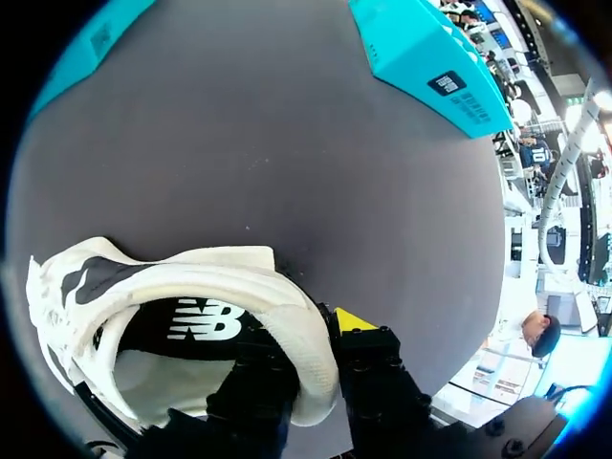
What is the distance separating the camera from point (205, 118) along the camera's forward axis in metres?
0.136

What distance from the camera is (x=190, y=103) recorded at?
0.128 m

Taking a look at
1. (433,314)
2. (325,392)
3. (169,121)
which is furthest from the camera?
(433,314)

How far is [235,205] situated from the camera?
15.3cm

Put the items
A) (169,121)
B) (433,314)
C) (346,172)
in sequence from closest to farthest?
1. (169,121)
2. (346,172)
3. (433,314)

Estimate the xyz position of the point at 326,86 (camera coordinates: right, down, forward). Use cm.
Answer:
(0.8, -17.3, 18.8)

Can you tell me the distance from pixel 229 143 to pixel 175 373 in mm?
188

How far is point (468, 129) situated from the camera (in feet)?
1.083

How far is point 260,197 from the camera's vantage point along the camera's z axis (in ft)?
0.531

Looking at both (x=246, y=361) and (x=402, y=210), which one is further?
(x=402, y=210)

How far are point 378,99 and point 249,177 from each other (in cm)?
20.5

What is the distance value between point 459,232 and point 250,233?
34.6 cm

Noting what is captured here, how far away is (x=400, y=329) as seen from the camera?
0.237 meters

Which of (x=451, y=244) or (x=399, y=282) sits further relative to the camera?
(x=451, y=244)

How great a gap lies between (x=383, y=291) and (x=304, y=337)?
0.174 metres

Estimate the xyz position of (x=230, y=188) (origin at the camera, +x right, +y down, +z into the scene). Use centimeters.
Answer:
(-7.3, -3.8, 15.1)

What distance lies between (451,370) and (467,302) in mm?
199

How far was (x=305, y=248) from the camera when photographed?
0.589 ft

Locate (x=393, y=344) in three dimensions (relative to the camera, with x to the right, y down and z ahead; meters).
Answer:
(0.032, 0.048, 0.075)

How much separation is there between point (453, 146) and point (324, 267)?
1.178 ft

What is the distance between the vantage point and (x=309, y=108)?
0.179 meters

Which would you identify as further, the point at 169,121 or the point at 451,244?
the point at 451,244

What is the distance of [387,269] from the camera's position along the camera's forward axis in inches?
8.77
